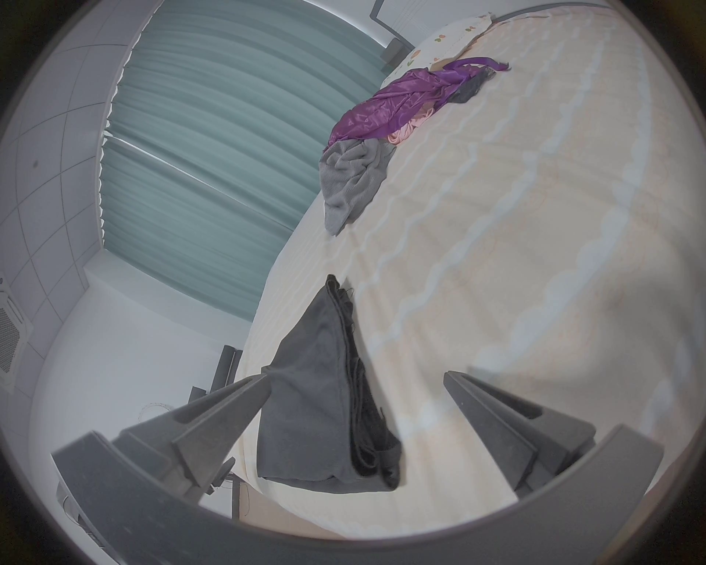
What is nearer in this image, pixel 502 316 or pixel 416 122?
pixel 502 316

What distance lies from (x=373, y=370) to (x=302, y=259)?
0.527 metres

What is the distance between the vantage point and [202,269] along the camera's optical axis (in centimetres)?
187.1

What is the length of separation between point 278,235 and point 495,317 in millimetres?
1882

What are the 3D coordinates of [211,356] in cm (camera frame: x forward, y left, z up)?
(205.2, 185.9, -96.1)

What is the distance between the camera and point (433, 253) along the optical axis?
0.160 m

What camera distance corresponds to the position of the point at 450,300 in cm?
12.9

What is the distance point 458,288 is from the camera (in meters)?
0.127

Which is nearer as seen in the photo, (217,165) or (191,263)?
(217,165)

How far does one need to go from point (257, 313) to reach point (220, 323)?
5.564 ft

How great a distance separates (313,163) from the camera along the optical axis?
1.357m

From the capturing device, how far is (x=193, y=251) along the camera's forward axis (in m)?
1.705

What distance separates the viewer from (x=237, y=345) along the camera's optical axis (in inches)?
87.17

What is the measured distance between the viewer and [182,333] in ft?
6.194

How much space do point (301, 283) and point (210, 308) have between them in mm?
2522

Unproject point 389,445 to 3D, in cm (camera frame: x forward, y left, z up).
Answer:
(11.1, -2.7, -11.7)

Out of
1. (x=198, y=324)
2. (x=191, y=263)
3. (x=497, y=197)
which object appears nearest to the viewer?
(x=497, y=197)

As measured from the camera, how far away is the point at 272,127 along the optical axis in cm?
111.8

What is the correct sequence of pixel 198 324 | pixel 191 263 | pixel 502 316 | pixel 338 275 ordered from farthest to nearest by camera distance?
pixel 198 324
pixel 191 263
pixel 338 275
pixel 502 316

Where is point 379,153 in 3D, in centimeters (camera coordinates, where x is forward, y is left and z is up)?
(35.9, -5.8, 27.9)

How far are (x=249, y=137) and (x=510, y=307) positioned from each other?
1.776 meters

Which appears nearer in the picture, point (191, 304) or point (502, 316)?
point (502, 316)

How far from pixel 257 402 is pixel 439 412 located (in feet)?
0.345
